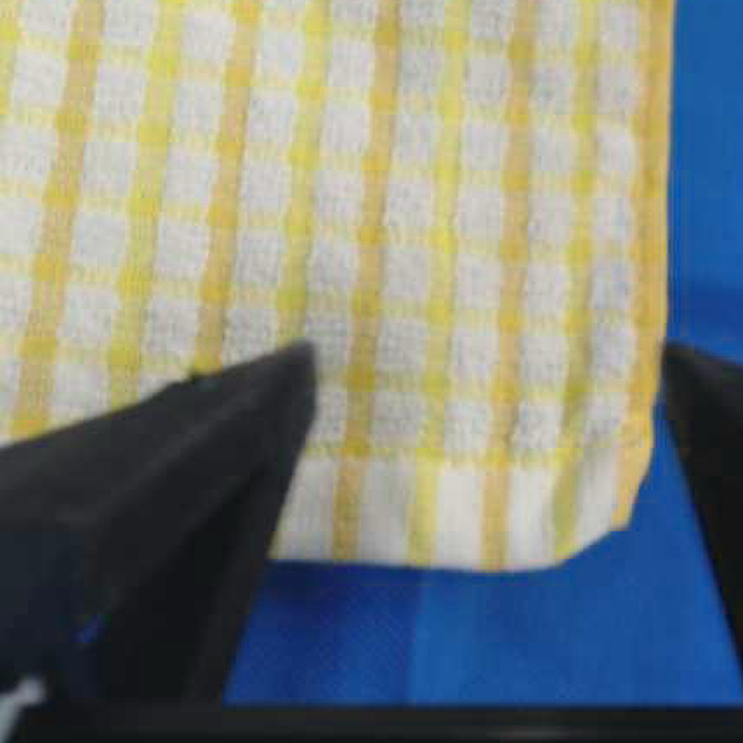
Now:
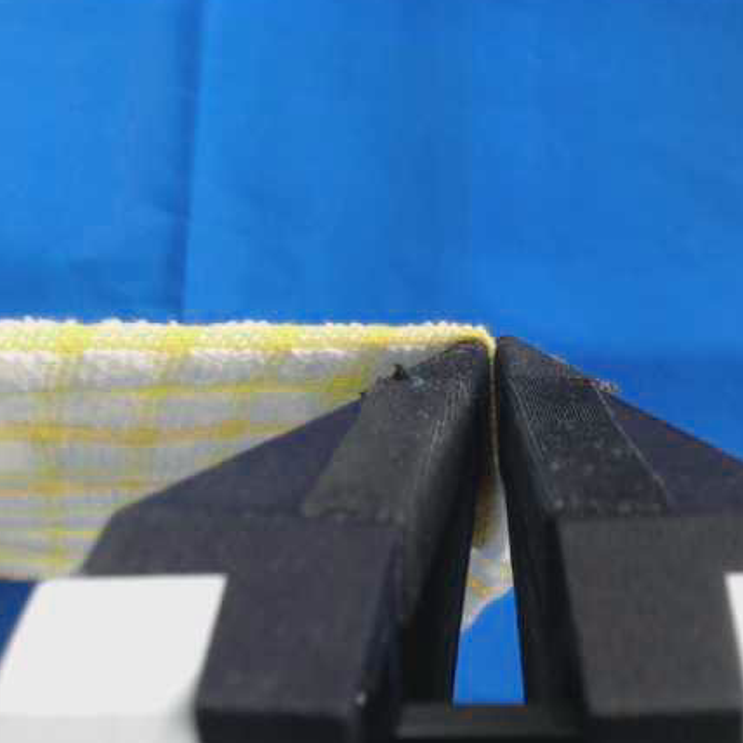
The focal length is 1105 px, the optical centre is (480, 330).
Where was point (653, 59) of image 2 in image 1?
out of view
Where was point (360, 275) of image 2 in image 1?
out of view
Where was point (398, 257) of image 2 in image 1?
out of view
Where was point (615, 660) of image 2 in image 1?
on the gripper
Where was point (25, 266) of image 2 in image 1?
out of view
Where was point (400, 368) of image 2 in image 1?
moved
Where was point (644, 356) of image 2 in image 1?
out of view
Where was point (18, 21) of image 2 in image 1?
out of view
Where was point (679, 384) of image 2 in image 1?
out of view
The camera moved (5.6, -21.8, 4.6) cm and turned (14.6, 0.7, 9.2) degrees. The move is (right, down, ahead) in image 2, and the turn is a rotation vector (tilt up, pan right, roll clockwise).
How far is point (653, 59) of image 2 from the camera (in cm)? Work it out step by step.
Same point in image 1: out of view, so can't triangulate
Depth: about 35.3 cm
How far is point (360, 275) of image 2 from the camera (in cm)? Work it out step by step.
Same point in image 1: out of view, so can't triangulate
Depth: about 29.8 cm
